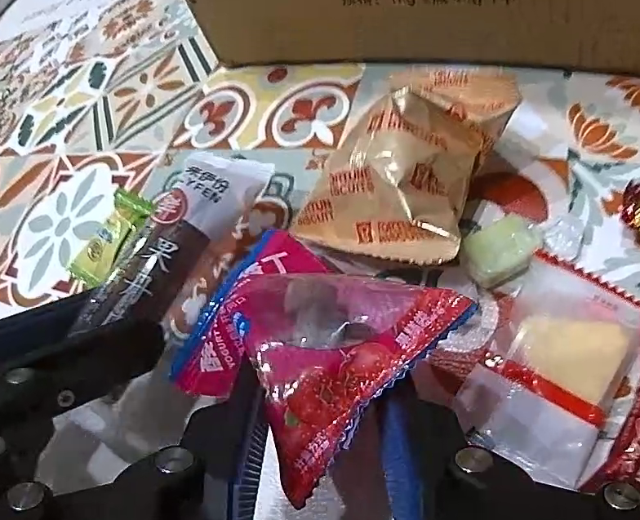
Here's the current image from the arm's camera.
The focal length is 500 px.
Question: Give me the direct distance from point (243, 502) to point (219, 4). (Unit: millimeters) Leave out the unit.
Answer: 211

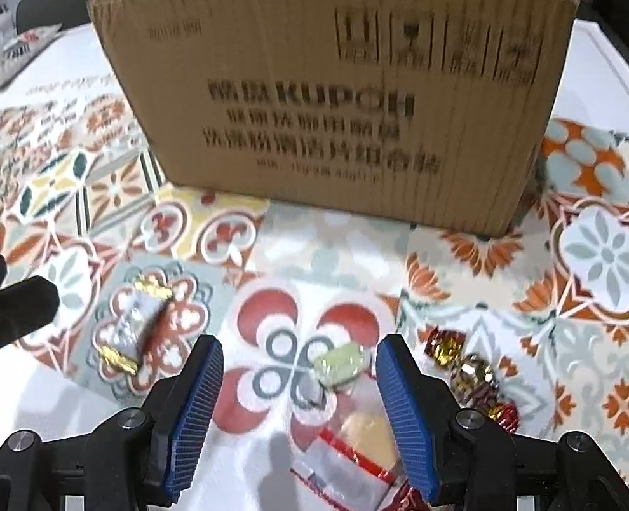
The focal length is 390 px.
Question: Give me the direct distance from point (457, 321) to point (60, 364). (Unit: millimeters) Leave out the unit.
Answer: 235

